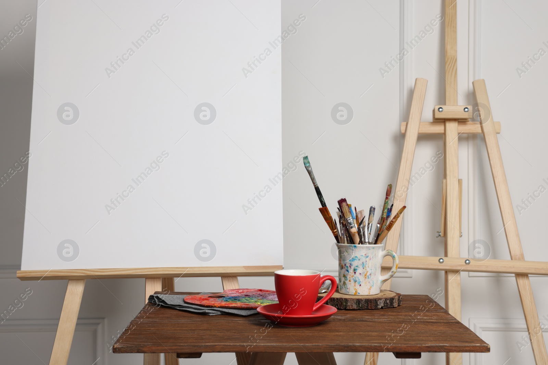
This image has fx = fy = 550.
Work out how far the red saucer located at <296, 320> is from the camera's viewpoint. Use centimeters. Close to 94.3 centimeters.
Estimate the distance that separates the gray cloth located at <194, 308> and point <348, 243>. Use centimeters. Close to 34.9 centimeters.
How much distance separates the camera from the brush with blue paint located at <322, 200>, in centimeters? Roughly 117.8 centimeters.
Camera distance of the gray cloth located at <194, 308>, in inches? Roughly 41.7 inches.
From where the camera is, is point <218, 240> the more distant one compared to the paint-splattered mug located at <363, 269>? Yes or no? yes
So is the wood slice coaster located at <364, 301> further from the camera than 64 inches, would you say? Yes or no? no
